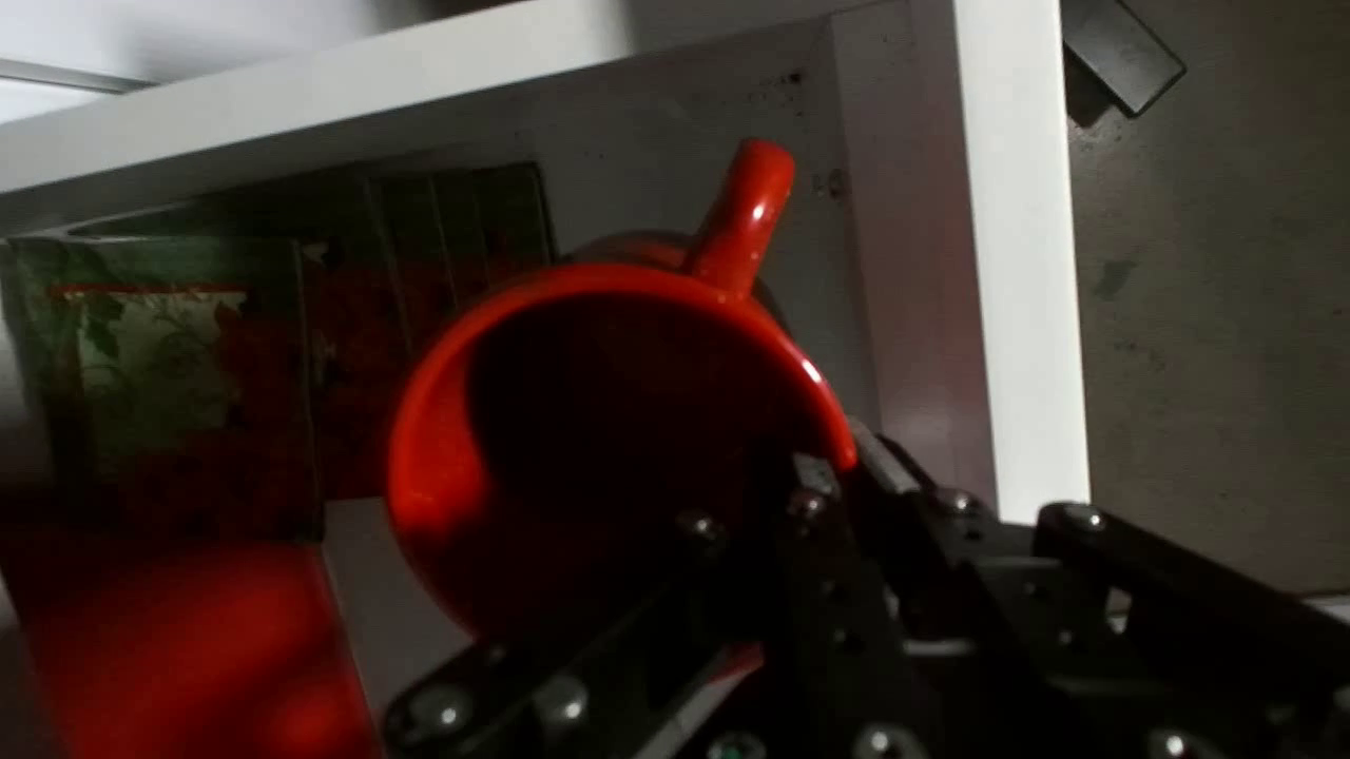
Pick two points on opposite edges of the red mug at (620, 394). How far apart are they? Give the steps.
Actual size ≈ 8.4 cm
Edge pixels: (389, 512), (771, 318)
Size in pixels = √((771 - 389)² + (512 - 318)²) = 428 px
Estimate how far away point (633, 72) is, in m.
0.200
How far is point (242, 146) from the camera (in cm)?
20.1
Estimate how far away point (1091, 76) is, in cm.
89.9
